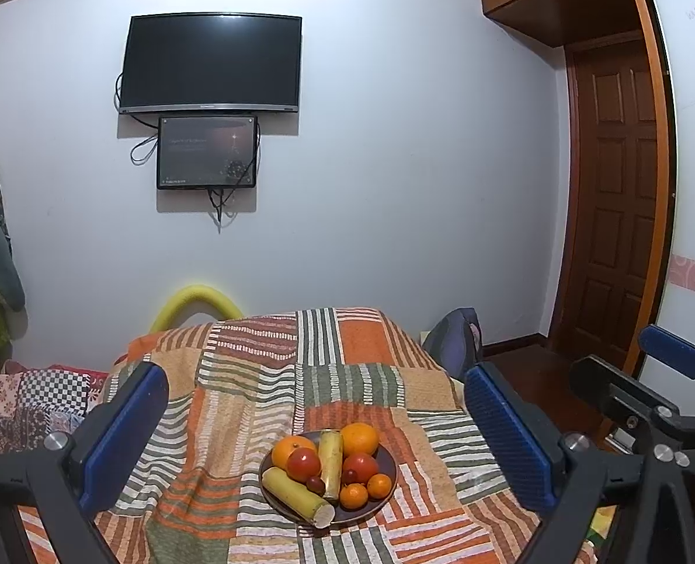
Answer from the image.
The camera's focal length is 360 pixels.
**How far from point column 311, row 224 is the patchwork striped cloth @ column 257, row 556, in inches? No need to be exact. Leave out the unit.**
51

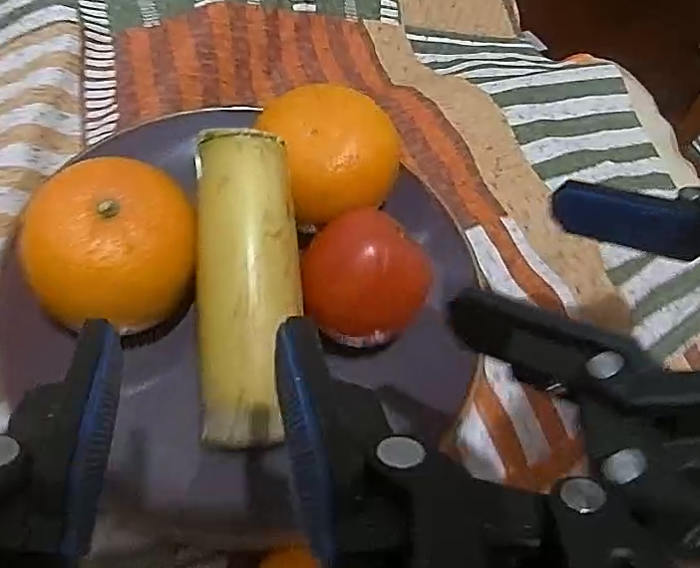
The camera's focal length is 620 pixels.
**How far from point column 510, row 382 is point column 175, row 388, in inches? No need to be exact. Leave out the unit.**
5

